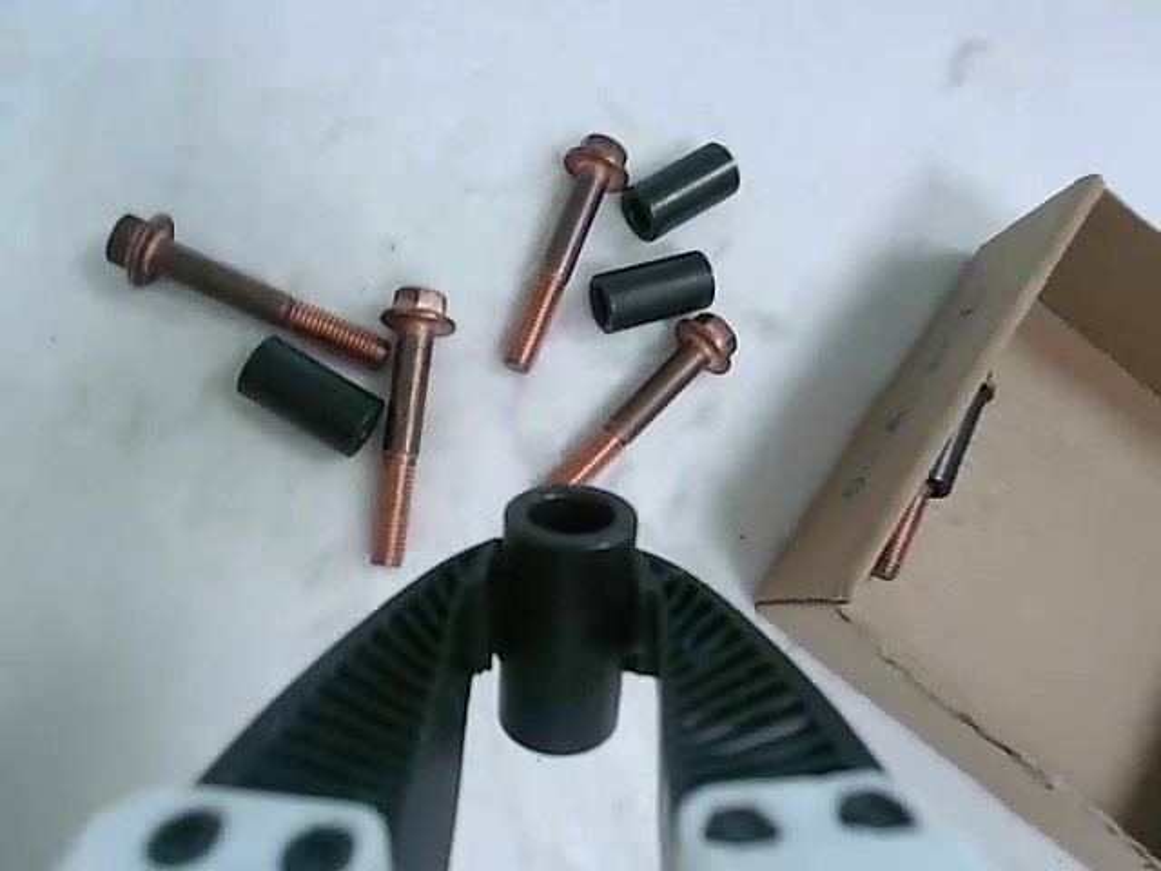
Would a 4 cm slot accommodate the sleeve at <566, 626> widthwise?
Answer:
Yes
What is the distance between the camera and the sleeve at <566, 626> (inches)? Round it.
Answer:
5 in
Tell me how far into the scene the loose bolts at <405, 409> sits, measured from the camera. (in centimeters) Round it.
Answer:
22 cm
